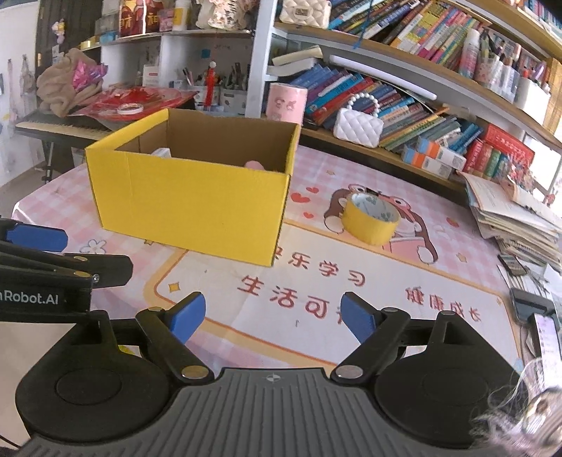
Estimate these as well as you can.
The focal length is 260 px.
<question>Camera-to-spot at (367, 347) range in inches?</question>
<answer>2.7 inches.</answer>
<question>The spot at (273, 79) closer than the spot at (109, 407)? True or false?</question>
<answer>False.</answer>
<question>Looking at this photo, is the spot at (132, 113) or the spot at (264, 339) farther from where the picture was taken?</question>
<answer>The spot at (132, 113).</answer>
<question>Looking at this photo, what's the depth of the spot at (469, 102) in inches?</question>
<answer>22.8 inches.</answer>
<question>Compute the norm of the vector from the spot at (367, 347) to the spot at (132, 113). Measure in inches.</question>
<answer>29.6 inches.</answer>
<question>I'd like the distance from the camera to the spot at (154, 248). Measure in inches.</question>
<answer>11.7 inches.</answer>
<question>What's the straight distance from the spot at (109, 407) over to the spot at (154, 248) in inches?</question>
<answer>11.0 inches.</answer>
